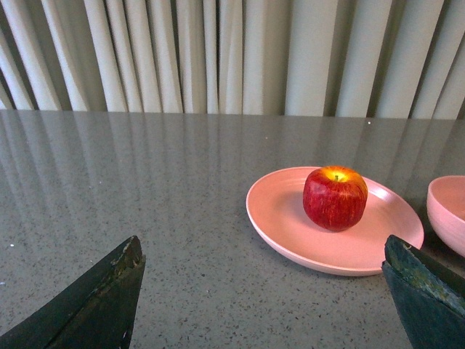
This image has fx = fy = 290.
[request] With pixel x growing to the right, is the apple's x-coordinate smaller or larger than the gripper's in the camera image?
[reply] larger
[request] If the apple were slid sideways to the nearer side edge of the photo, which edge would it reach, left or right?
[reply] right
